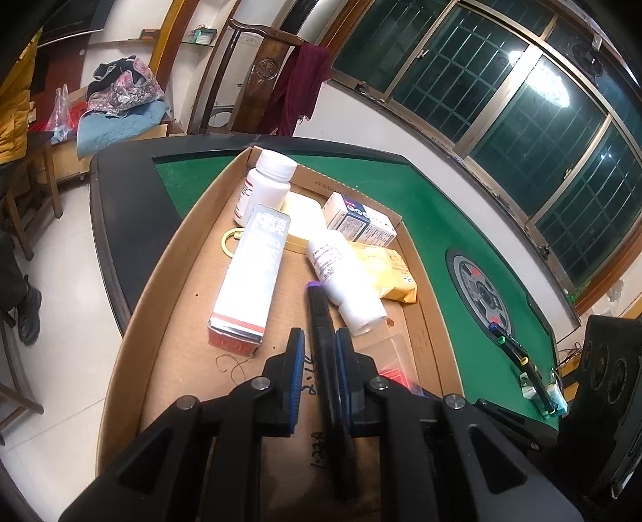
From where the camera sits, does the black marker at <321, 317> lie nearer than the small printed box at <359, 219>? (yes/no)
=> yes
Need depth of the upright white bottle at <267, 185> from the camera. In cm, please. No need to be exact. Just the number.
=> 17
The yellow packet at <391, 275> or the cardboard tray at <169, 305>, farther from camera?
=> yellow packet
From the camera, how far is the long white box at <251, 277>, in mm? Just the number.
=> 128
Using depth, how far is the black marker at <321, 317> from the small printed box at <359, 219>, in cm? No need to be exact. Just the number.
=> 12
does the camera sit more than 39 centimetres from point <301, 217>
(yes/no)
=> no
